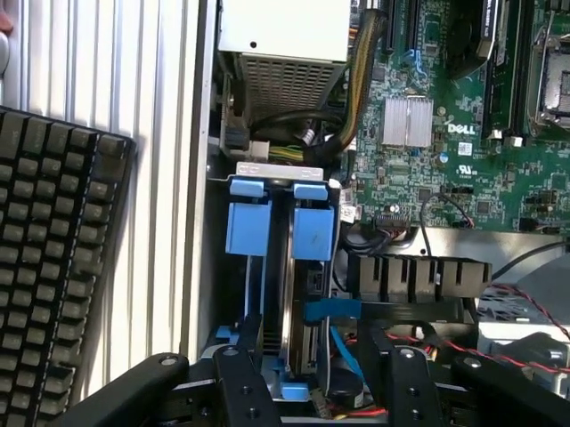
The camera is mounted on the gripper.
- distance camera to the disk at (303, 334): 0.191m
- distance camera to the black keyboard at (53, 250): 0.295m
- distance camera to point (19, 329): 0.301m
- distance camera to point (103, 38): 0.326m
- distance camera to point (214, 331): 0.236m
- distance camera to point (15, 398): 0.300m
